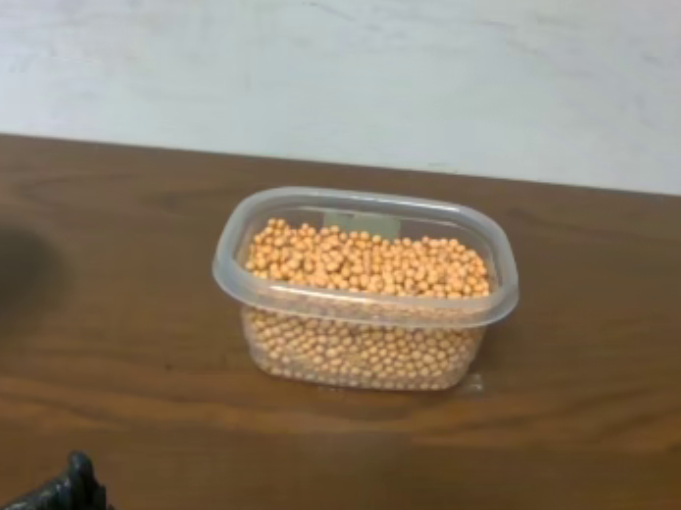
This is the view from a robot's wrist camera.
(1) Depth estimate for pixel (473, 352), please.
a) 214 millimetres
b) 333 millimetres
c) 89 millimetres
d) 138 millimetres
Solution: b
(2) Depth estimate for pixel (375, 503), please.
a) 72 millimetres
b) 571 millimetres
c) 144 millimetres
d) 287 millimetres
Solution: d
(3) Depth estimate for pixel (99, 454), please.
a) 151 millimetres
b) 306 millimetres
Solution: b
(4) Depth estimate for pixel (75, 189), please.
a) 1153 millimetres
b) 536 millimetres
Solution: b
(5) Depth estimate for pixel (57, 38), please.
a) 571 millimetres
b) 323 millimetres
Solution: a
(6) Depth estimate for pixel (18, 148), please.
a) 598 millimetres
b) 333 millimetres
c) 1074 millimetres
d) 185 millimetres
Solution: a
